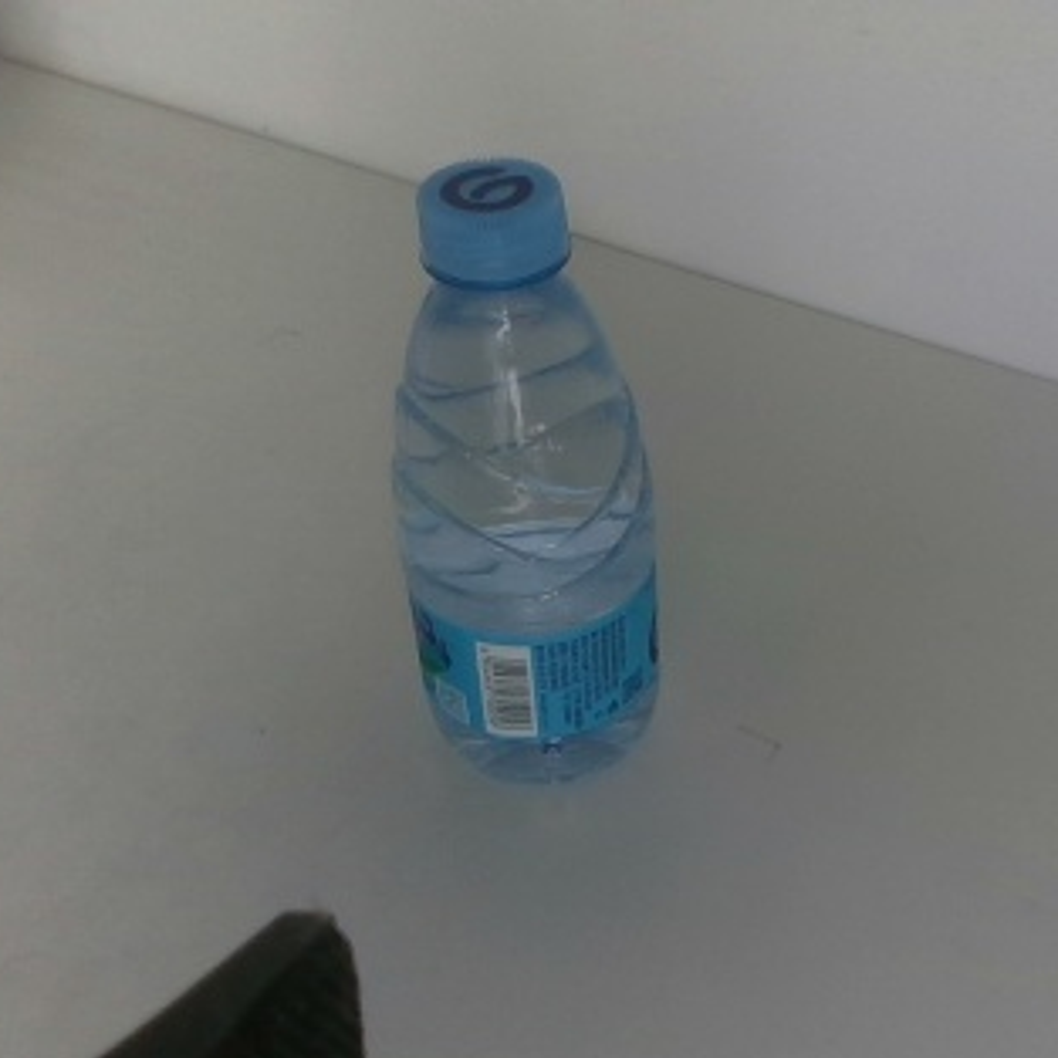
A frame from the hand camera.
**Question:** More than 5.9 cm wide: is that true of the blue cap? Write 1 for yes and 0 for no.
**Answer:** 0

